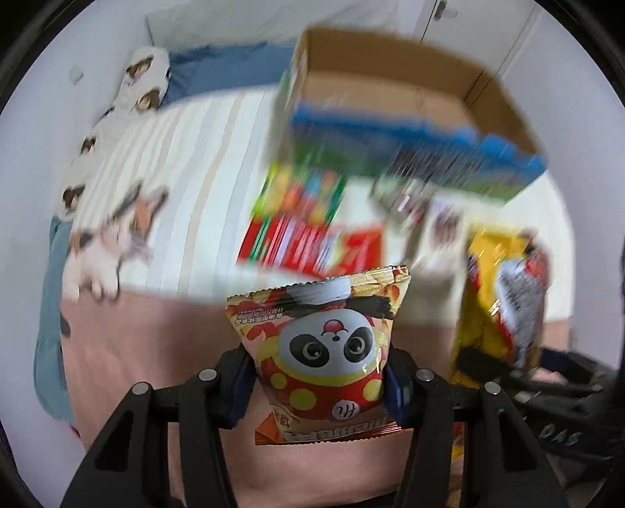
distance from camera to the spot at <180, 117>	10.7 inches
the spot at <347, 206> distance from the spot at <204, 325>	7.6 inches
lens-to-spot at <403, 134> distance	7.4 inches
